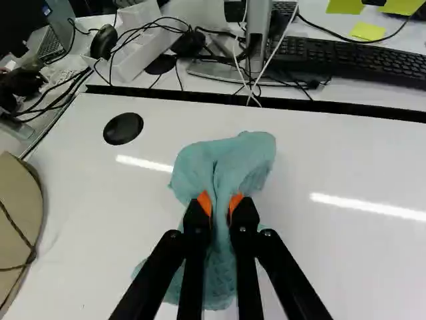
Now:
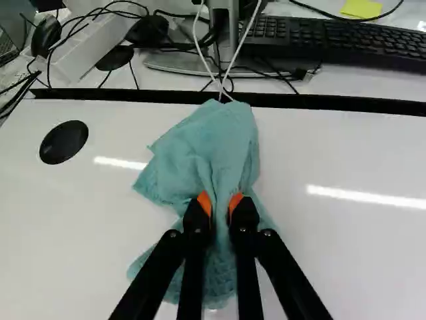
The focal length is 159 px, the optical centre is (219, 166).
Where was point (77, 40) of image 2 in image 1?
[132, 48]
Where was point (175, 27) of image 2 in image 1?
[210, 41]
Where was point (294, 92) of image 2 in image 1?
[309, 98]
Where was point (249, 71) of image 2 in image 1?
[273, 80]
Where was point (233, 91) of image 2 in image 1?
[260, 95]
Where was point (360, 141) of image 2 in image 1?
[360, 138]
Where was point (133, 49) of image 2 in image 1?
[176, 58]
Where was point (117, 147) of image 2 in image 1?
[168, 134]
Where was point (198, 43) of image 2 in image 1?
[236, 58]
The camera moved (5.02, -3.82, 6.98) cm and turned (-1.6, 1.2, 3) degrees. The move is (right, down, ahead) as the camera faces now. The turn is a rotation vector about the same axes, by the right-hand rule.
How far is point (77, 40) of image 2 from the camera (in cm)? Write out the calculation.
Match in image 1: (132, 48)
Lens distortion: too large to triangulate
Estimated depth ≈ 31.7 cm
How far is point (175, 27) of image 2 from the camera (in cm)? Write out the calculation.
Match in image 1: (210, 41)
Lens distortion: small
Without the rotation = (210, 41) rotated by (1.6, -1.2, -3) degrees = (200, 34)
Disparity in x = 200 - 175 = 25 px
Pixels from centre = 200 - 219 = -19 px
Depth = (focal length * move right - pixels from centre * move ahead) / disparity = (159 * 5.02 - (-19) * 6.98) / 25 = (798.18 - (-132.62)) / 25 = 930.8 / 25 = 37.2 cm
